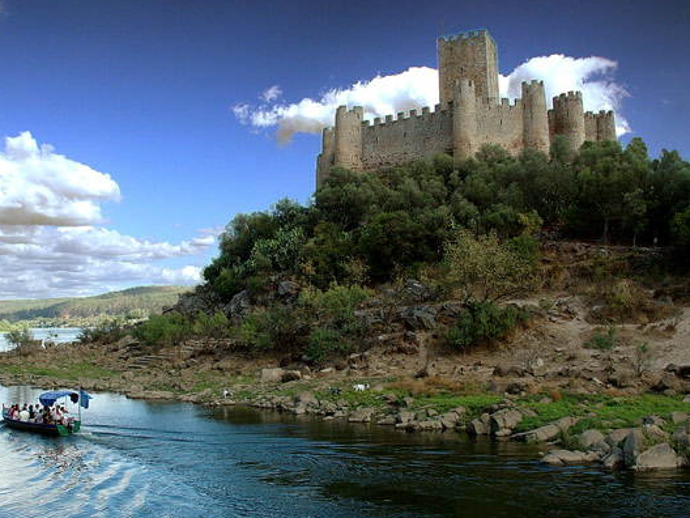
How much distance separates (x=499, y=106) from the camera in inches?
1799

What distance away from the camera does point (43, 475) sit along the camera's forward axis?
14979mm

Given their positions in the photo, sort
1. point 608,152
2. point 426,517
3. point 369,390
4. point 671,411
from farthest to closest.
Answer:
point 608,152, point 369,390, point 671,411, point 426,517

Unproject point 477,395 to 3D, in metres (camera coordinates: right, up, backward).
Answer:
(4.59, -4.76, -20.68)

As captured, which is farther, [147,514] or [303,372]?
[303,372]

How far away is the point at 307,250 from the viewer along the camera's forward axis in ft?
134

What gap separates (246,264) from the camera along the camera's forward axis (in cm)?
4611

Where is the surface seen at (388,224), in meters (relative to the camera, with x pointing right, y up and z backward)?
(2.71, 2.14, -37.66)

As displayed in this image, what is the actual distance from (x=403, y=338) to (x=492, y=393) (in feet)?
29.1

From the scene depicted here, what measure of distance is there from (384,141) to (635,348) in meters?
29.4

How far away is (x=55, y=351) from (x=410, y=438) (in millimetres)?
40671

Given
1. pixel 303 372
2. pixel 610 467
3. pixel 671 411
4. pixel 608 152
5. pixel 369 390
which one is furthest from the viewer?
pixel 608 152

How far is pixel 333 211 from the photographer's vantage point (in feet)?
148

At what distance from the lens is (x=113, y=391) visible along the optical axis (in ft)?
100

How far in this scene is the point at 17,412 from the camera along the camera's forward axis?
2163 cm

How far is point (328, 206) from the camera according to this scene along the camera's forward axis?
45.1 metres

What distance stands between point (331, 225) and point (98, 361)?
19.3 metres

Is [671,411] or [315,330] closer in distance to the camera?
[671,411]

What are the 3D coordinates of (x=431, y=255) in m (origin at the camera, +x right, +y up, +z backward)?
(5.29, 0.16, -36.80)

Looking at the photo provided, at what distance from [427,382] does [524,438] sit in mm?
7037

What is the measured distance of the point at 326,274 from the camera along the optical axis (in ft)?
127

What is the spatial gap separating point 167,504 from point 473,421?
929 centimetres

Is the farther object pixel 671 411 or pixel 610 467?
pixel 671 411
